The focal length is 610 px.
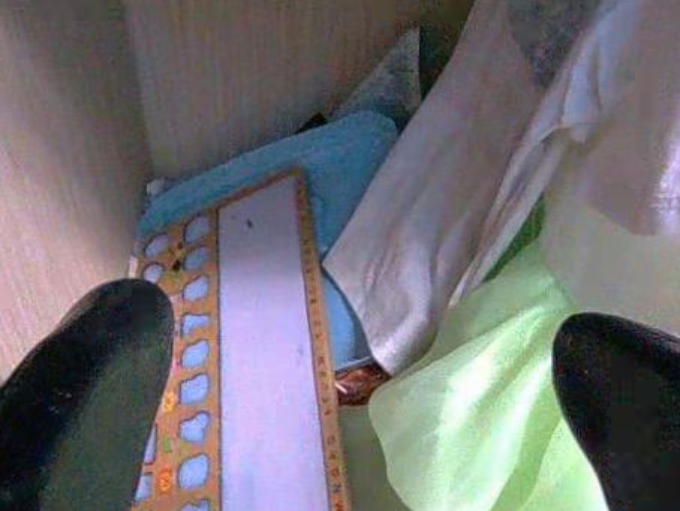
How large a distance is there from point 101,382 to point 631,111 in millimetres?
270

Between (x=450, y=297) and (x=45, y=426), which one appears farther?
(x=450, y=297)

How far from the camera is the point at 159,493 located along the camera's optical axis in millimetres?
448

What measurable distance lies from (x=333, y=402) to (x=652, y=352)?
1.209 ft

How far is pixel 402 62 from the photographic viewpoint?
61.5 cm

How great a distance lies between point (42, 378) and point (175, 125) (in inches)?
25.64

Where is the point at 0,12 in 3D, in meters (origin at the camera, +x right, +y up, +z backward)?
(-0.213, 0.152, -0.382)

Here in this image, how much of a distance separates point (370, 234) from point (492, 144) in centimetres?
11.8

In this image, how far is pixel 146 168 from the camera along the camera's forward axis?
62.9cm

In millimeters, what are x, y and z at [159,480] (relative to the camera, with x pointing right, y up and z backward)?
(-139, -173, -456)

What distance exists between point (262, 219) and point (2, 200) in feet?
0.76

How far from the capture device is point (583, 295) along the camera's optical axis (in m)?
0.32

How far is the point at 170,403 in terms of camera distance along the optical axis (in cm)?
49.4

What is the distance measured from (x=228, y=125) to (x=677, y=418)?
0.65 meters

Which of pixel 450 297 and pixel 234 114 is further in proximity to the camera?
pixel 234 114

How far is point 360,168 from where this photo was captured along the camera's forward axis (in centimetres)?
57.2

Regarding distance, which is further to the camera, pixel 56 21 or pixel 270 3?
pixel 270 3

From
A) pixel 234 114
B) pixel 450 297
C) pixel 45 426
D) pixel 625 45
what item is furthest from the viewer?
pixel 234 114

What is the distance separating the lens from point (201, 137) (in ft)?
2.27

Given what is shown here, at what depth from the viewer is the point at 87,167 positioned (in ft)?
1.64

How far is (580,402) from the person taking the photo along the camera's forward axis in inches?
3.83

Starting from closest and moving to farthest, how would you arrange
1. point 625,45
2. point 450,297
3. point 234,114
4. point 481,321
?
1. point 625,45
2. point 481,321
3. point 450,297
4. point 234,114

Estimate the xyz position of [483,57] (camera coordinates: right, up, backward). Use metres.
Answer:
(0.110, 0.152, -0.478)
